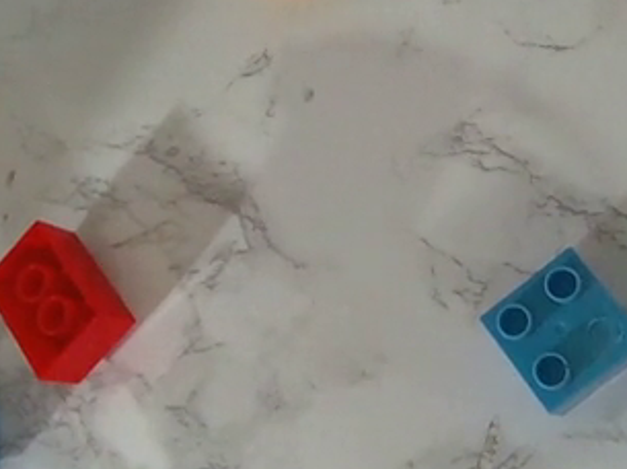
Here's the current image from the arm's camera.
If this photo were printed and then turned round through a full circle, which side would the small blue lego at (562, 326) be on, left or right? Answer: Right.
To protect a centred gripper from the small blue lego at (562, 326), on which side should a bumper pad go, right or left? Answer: Right.
